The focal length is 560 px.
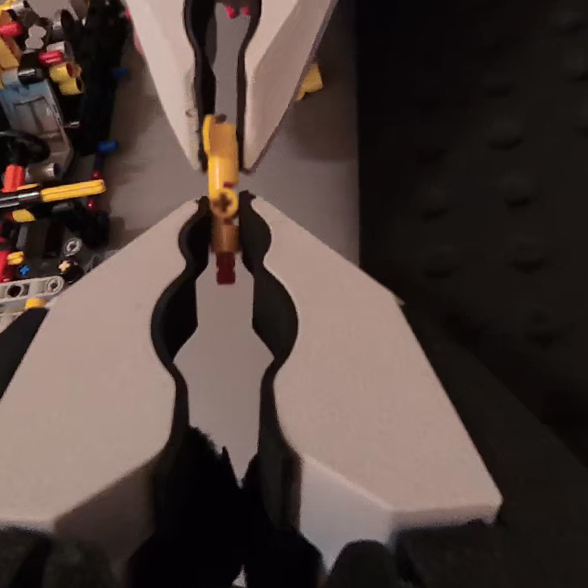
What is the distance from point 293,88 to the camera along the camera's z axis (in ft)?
0.456

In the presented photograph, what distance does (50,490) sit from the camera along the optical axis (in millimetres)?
65

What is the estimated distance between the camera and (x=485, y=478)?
73mm

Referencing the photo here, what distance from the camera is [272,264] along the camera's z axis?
0.106m

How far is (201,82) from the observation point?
13.5 centimetres

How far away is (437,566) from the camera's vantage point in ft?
0.211

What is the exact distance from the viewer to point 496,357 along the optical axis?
15.6 centimetres

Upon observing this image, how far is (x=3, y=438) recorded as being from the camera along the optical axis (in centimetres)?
7.0

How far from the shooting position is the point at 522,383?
0.497ft
